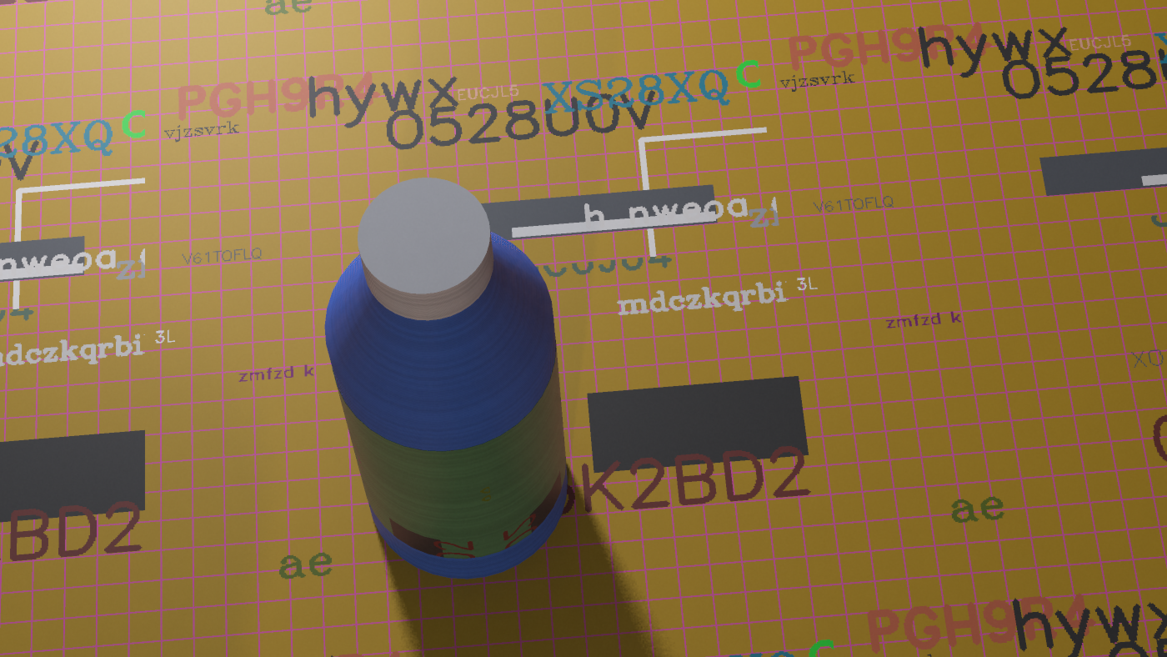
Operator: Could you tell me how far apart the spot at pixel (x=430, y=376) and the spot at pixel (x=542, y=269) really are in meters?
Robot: About 0.144 m.
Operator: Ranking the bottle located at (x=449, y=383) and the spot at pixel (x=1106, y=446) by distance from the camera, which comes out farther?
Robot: The spot at pixel (x=1106, y=446).
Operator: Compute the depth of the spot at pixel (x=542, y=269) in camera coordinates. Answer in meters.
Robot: About 0.726 m.
